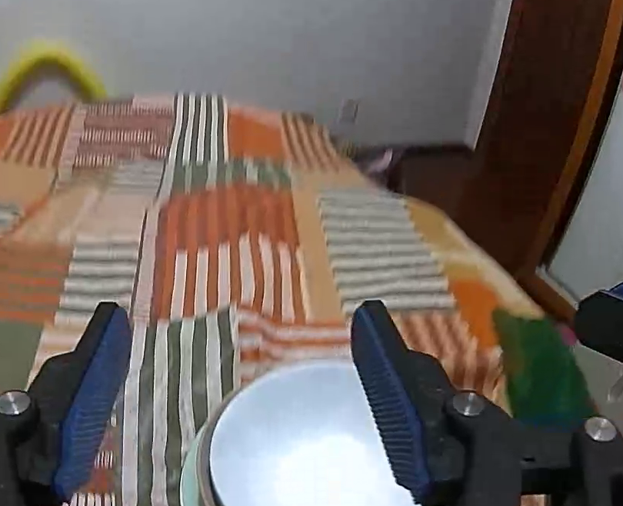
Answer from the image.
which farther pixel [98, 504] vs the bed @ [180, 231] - the bed @ [180, 231]
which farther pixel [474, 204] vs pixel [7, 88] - pixel [474, 204]
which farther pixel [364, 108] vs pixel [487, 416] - pixel [364, 108]
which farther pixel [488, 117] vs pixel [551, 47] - pixel [488, 117]
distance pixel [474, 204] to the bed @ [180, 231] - 5.9ft
